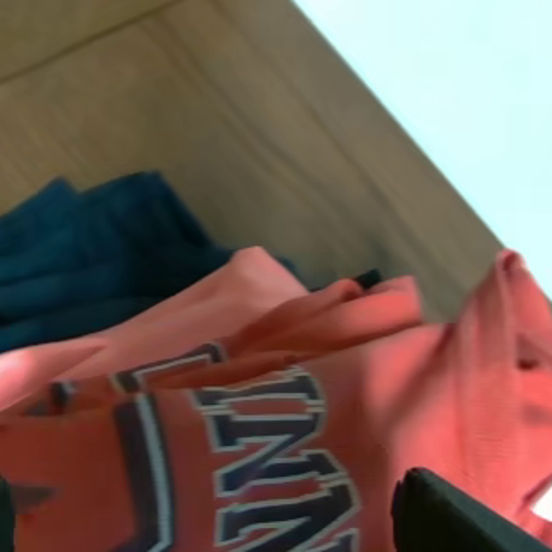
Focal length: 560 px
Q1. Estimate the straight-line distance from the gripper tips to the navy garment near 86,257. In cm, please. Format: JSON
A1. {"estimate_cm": 24.6}

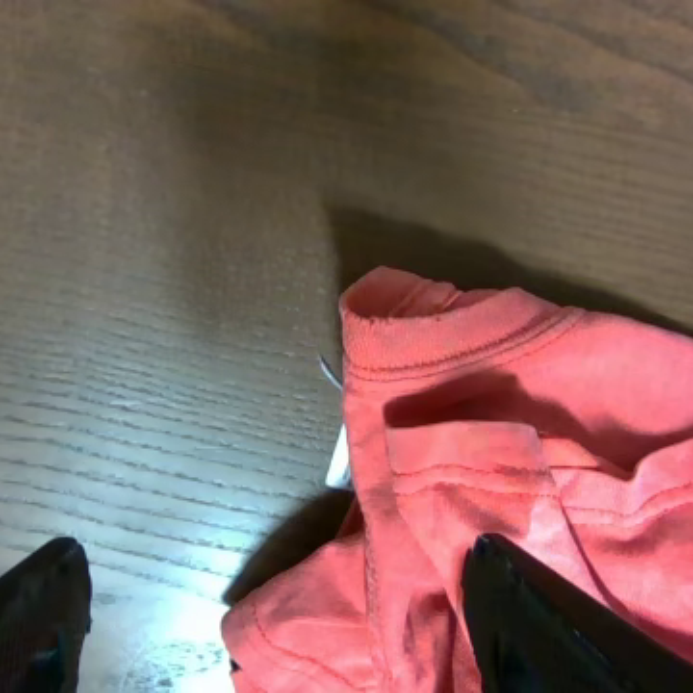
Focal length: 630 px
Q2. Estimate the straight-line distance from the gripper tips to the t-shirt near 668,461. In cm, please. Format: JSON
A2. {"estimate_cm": 15.6}

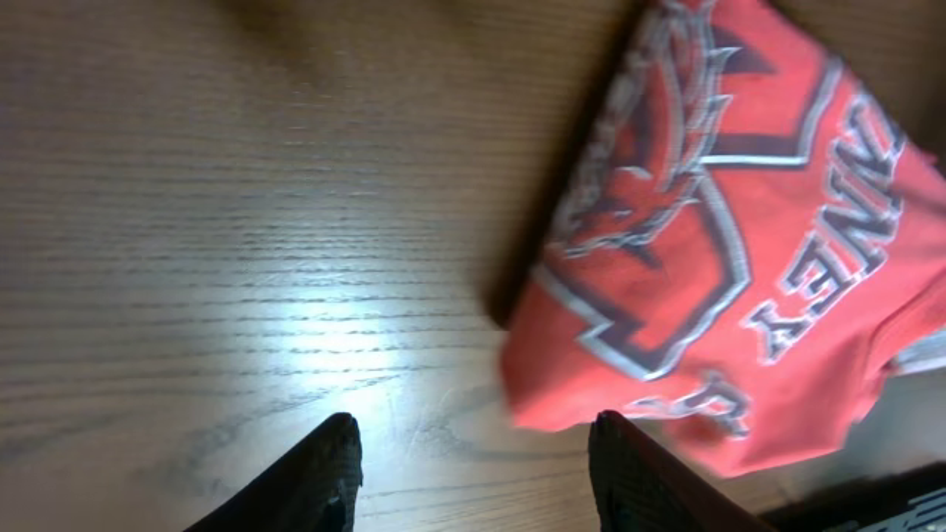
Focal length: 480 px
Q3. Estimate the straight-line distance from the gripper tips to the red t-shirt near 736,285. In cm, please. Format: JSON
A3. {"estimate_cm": 16.1}

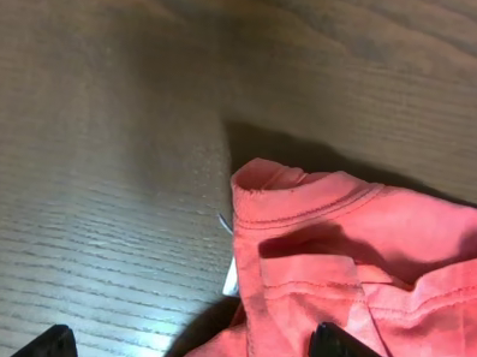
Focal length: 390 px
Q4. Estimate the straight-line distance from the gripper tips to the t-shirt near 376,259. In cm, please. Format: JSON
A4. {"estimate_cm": 13.9}

